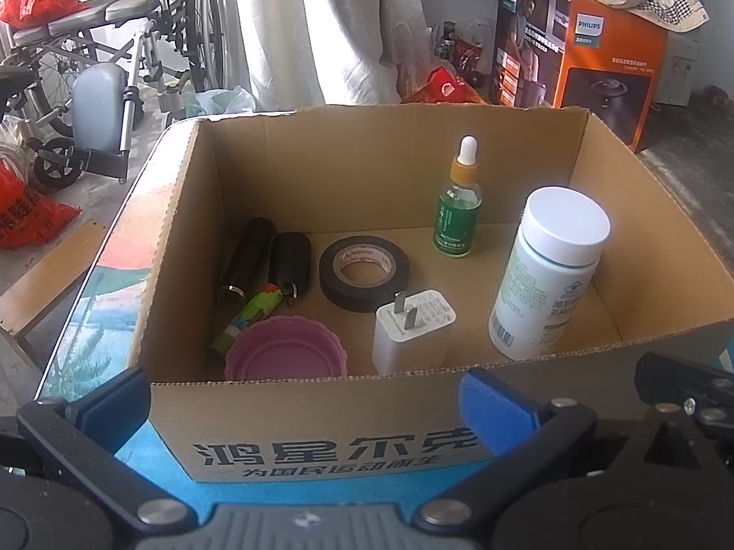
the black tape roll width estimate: 2.6 inches
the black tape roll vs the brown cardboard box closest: the brown cardboard box
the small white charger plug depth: 10.4 inches
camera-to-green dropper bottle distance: 13.5 inches
